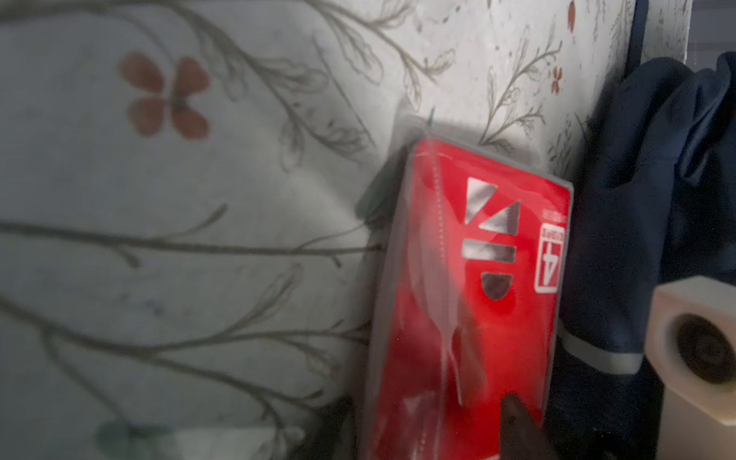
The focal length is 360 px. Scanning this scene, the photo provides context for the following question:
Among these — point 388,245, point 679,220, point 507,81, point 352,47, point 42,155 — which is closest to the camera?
point 42,155

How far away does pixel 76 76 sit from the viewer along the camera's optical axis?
1.99 inches

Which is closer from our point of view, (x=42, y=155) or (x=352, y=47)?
(x=42, y=155)

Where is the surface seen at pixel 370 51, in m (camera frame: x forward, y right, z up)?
(0.078, 0.001, 0.036)

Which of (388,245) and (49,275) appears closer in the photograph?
(49,275)

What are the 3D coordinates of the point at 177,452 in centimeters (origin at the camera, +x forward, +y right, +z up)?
(7.2, -3.3, -3.6)

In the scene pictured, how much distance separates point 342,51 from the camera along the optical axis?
0.07 m

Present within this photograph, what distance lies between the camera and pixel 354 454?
9.5 cm

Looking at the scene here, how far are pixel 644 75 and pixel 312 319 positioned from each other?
21.7 cm

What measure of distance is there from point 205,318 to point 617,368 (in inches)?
7.16

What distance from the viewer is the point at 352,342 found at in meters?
0.10

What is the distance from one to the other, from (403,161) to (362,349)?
0.156 feet

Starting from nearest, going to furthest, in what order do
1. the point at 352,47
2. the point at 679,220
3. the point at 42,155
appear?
the point at 42,155 → the point at 352,47 → the point at 679,220

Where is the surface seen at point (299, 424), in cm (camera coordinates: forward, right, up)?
(9.1, -1.5, -4.2)

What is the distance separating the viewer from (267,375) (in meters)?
0.08

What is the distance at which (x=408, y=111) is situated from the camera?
0.09m

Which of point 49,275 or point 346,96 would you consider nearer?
point 49,275

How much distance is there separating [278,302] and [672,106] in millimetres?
201

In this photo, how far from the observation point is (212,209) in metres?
0.07

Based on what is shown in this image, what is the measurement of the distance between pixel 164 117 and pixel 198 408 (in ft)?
0.16

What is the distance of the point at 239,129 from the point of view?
0.212ft

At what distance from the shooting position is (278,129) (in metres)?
0.07

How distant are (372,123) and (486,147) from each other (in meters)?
0.05
